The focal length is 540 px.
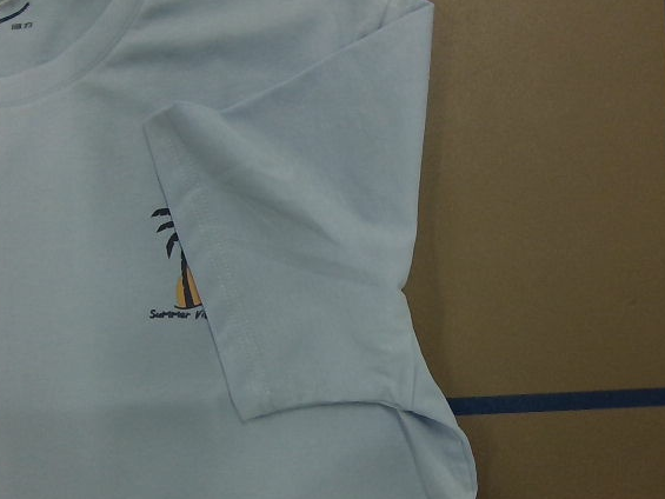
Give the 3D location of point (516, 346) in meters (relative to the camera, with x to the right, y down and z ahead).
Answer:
(0.100, 0.053, 0.295)

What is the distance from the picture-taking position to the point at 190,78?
0.316 meters

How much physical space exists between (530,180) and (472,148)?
3.6 centimetres

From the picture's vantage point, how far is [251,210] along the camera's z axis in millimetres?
306

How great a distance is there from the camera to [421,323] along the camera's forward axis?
0.300 metres

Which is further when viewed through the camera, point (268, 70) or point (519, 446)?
point (268, 70)

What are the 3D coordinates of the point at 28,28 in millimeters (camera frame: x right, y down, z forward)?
(-179, -130, 324)

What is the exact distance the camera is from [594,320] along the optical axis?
293 mm

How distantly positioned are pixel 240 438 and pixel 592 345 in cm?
19.9

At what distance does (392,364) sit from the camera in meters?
0.291

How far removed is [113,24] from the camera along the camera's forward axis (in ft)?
1.053

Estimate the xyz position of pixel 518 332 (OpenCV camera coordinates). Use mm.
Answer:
(102, 45, 296)

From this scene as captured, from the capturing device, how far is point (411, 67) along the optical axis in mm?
303

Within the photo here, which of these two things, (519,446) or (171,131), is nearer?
(519,446)

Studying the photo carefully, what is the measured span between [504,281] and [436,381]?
2.62 inches

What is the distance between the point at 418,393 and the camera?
0.939ft

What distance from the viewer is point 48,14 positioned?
0.324 meters

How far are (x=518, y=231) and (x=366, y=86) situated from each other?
117mm

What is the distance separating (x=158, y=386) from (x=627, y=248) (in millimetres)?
270

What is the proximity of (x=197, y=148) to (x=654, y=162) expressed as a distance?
254 millimetres
